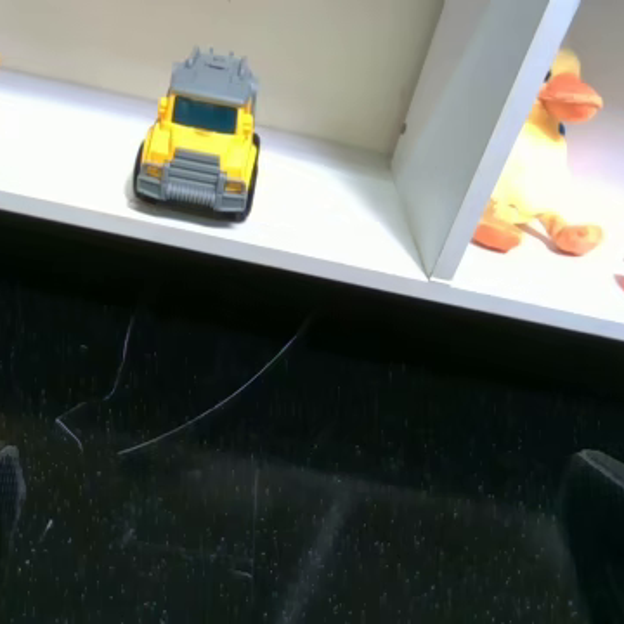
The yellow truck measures 5 centimeters across.
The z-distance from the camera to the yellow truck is 27 centimeters.
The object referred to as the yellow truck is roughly 8 centimeters long.
